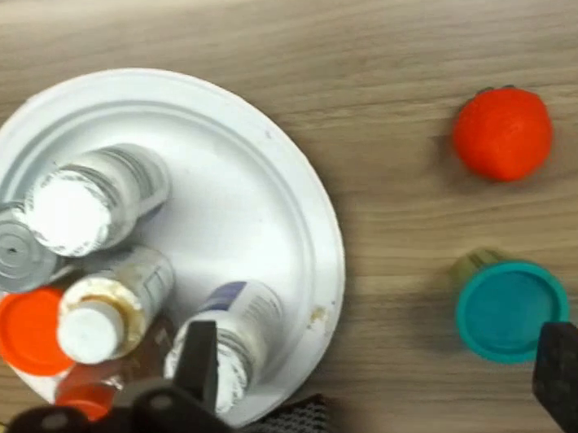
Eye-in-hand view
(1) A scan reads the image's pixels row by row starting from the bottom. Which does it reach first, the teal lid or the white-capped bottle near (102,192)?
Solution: The teal lid.
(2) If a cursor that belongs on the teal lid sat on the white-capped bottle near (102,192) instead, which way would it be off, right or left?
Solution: Left.
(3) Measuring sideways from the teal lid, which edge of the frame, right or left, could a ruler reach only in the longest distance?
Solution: Left.
